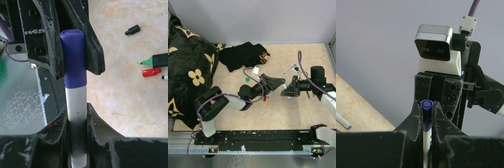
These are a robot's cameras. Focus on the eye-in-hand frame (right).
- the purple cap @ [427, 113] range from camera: 10.5 centimetres
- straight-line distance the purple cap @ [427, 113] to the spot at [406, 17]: 56.7 centimetres
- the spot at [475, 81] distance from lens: 27.6 centimetres
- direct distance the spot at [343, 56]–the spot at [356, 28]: 12.5 centimetres
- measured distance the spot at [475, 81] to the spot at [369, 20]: 50.6 centimetres
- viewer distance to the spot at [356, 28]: 61.0 centimetres
